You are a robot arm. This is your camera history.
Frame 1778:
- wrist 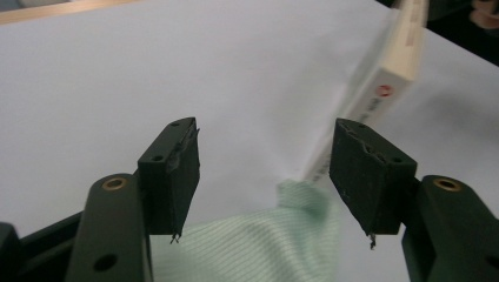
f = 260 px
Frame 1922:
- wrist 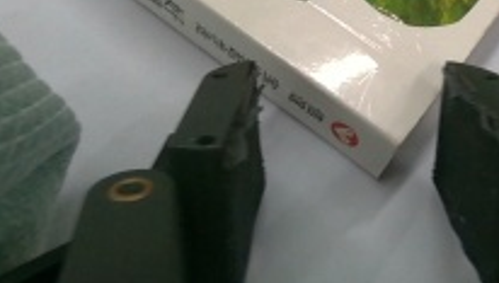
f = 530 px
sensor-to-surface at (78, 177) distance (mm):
109
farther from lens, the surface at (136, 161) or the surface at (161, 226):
surface at (136, 161)
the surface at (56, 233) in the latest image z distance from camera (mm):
98
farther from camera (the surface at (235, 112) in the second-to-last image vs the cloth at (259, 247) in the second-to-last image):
surface at (235, 112) in the second-to-last image
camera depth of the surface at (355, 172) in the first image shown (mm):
90
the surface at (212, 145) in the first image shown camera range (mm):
233
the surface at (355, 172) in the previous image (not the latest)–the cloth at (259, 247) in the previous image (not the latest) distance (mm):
120
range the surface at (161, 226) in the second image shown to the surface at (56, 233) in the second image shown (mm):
41
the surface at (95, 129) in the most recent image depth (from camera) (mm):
115
